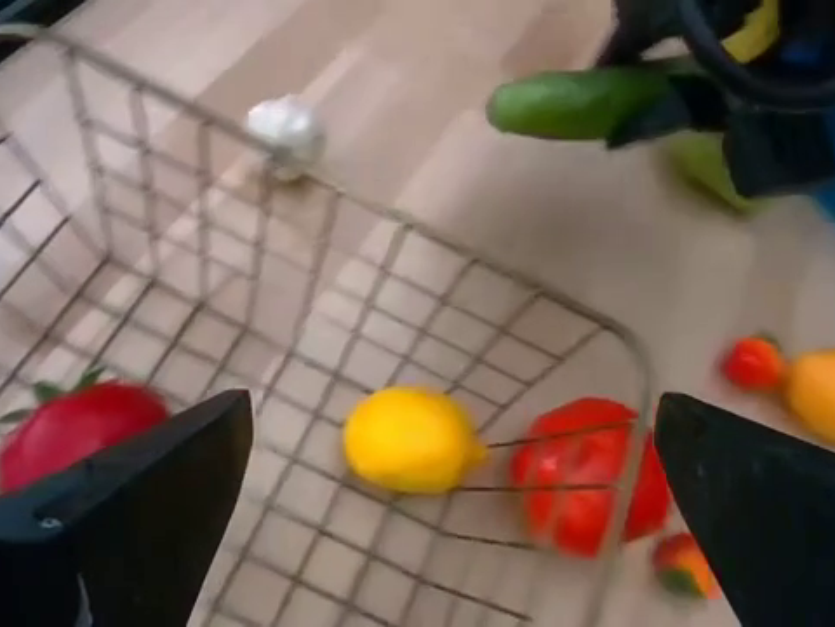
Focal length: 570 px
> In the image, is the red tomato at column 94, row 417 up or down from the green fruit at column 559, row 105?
down
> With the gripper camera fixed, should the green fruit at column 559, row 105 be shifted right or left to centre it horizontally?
left
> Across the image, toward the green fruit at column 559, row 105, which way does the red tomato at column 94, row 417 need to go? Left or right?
right
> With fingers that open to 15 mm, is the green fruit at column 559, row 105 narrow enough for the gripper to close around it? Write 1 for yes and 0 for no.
0
